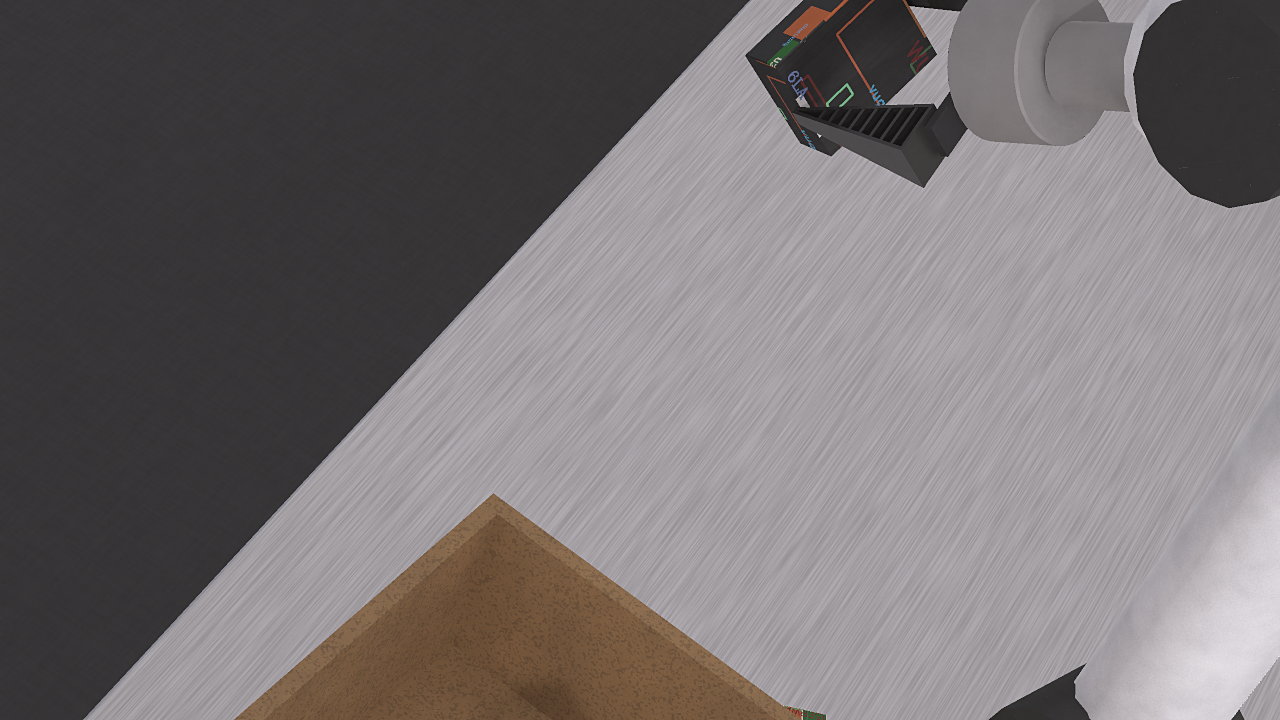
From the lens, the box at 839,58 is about 1.62 meters away.
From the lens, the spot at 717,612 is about 1.82 meters away.
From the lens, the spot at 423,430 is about 1.86 meters away.
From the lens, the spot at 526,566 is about 1.67 meters away.
